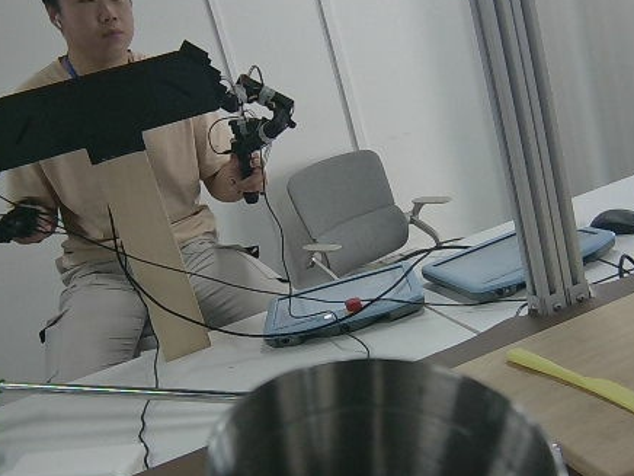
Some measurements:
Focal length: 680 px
Pick the farther one: the point at (99, 243) or the point at (598, 252). Reply in plain English.
Answer: As for the point at (99, 243) and the point at (598, 252), the farther away is the point at (99, 243).
Camera distance of the point at (151, 454)? Reply in plain English.
Answer: The point at (151, 454) lies at roughly 3.1 ft from the camera.
Where along the depth axis is the point at (413, 143), counting from the camera? Reply in plain English.
Answer: The camera sees the point at (413, 143) at a depth of 9.4 ft.
I want to know how far the point at (448, 296) is from the camera. Reply in plain English.
Answer: Measured from the camera, the point at (448, 296) is 4.0 ft away.
what is distance of the point at (208, 344) to the camera
Reply in plain English.
Answer: The range from the camera to the point at (208, 344) is 4.3 ft.
What depth would a depth sensor at the camera report for the point at (47, 399)? Reply in plain English.
Answer: The photo places the point at (47, 399) at a depth of 4.1 ft.
